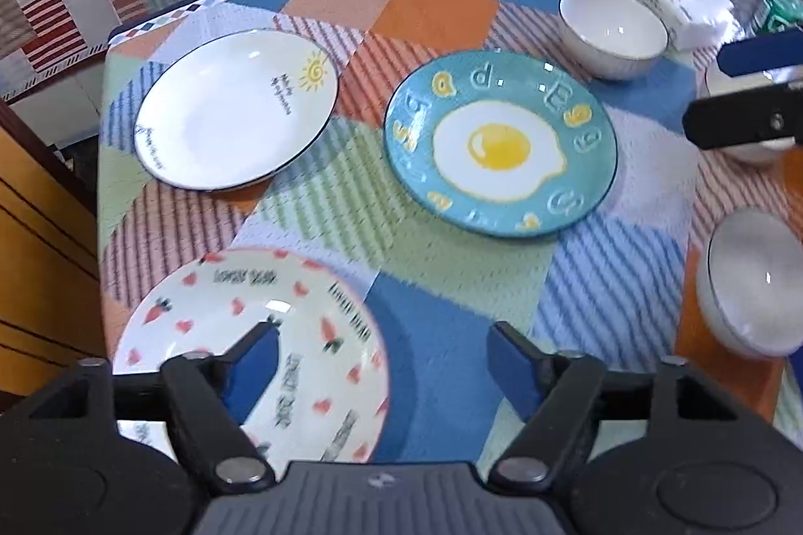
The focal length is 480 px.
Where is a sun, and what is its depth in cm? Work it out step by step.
Pixel: (313, 75)
Endpoints: (307, 91), (323, 53)
Apparent size = √((323 - 307)² + (91 - 53)²) = 41 px
Physical size ≈ 4.0 cm
Depth = focal length × physical size / apparent size = 480 × 4.0 / 41 = 46.8 cm
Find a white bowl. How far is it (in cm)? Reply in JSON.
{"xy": [609, 32], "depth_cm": 44.5}
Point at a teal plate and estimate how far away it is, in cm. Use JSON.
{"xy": [499, 142], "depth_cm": 40.5}
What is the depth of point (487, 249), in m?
0.37
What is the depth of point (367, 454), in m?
0.27
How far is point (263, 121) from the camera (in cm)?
44.2
